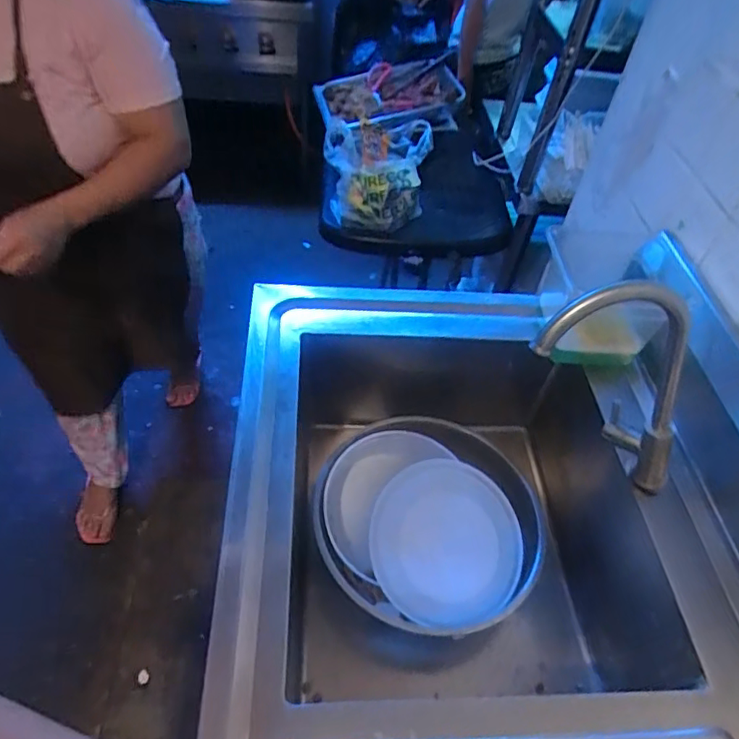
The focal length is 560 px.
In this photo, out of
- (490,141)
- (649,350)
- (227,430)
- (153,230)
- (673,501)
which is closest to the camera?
(673,501)

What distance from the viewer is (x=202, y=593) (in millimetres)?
1298

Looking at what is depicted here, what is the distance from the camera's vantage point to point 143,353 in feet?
4.018

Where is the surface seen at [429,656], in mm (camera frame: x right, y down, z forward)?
(81, 389, 766)

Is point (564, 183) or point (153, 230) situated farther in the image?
point (564, 183)

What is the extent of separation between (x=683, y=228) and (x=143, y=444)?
1.462 metres

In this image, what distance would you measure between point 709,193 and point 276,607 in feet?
2.450

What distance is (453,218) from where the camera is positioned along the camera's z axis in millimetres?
1357

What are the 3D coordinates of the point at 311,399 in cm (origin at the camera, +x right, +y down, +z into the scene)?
(-9.2, 4.8, 90.5)

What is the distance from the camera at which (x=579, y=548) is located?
87.6cm

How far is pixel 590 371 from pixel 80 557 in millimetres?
1297

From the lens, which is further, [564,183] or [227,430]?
[227,430]

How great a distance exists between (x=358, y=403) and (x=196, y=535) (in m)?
0.689

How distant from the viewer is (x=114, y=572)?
1.380 m

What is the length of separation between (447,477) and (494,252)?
82.4 centimetres

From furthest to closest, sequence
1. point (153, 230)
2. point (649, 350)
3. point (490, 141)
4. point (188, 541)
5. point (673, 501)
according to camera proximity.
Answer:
point (490, 141) > point (188, 541) > point (153, 230) > point (649, 350) > point (673, 501)

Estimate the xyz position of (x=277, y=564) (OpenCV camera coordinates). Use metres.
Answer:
(-0.095, 0.201, 0.582)

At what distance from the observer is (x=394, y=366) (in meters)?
0.863

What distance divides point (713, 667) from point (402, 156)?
3.646 feet

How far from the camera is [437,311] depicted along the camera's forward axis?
87.4cm

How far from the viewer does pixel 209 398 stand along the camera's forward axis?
1778 millimetres

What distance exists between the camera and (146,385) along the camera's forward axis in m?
1.740

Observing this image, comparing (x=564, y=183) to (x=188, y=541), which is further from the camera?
(x=188, y=541)
